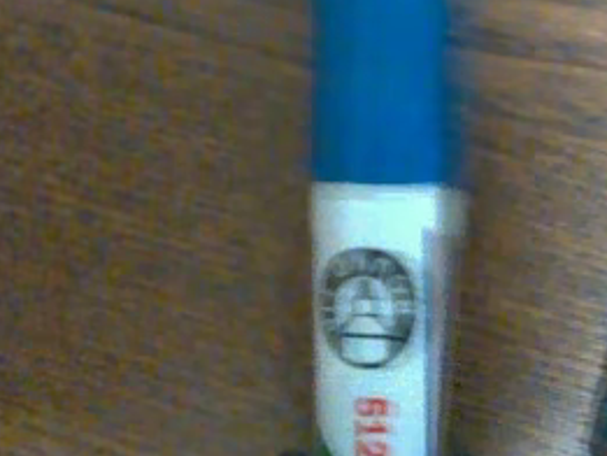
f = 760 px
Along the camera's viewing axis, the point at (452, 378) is ninety-six millimetres out.
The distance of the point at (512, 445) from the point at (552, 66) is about forty-eight millimetres.
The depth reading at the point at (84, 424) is one hundred ten millimetres.
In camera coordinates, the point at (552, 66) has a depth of eighty-eight millimetres.
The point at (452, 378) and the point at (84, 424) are fifty-two millimetres apart.
